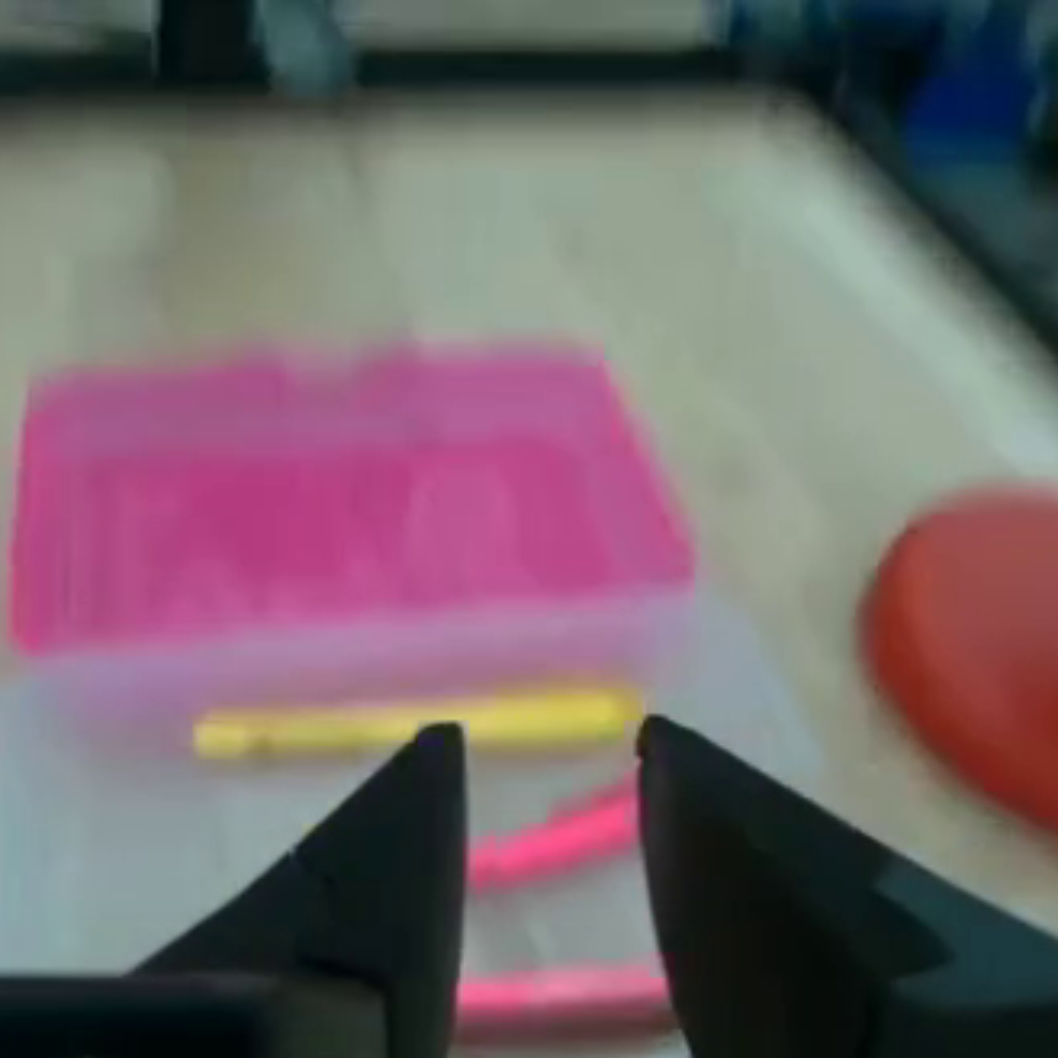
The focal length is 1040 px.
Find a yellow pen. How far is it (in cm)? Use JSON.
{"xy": [541, 718], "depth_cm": 32.4}
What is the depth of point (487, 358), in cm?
44.9
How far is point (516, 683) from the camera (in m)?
0.338
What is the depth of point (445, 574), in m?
0.365
